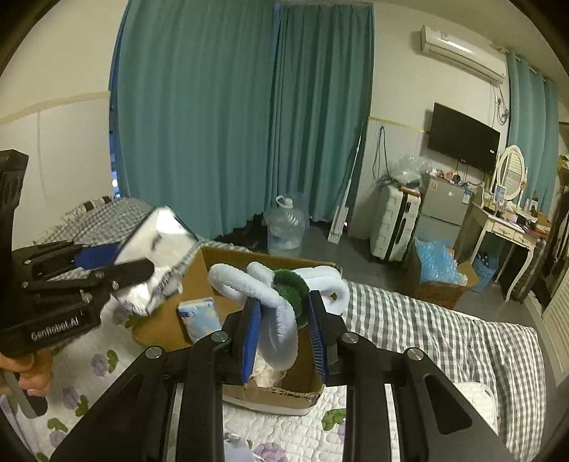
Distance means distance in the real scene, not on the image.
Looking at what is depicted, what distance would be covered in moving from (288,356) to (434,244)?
1472 millimetres

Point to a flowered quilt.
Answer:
(89,362)

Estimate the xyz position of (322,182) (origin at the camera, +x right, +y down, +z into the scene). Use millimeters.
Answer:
(366, -537, 2021)

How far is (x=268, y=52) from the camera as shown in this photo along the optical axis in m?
1.46

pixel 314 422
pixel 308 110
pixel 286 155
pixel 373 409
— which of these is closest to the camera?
pixel 373 409

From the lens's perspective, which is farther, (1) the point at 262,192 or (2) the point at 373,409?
(1) the point at 262,192

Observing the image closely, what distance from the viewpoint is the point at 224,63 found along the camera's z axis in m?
1.10

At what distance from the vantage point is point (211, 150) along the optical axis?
1.32m

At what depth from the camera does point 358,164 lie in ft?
5.91

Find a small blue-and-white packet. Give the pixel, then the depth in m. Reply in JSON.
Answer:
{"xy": [198, 316], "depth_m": 0.272}

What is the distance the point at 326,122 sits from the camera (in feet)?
5.73

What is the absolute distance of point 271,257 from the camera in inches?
12.28

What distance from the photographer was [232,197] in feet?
5.64

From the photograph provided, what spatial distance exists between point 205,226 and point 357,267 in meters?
1.19

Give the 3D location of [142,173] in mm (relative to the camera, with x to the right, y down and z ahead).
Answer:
(-711, -327, 897)

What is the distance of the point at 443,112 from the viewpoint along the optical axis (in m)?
1.22

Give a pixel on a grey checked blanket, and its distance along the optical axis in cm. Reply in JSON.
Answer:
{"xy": [426, 320], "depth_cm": 35.0}

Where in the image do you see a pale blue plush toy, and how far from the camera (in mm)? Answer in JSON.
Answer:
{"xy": [273, 305], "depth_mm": 108}

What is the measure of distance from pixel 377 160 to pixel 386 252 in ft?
2.63

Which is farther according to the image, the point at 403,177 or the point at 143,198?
the point at 403,177

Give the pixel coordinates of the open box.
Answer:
(228, 259)

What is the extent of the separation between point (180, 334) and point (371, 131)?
76.77 inches

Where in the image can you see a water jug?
(285, 227)
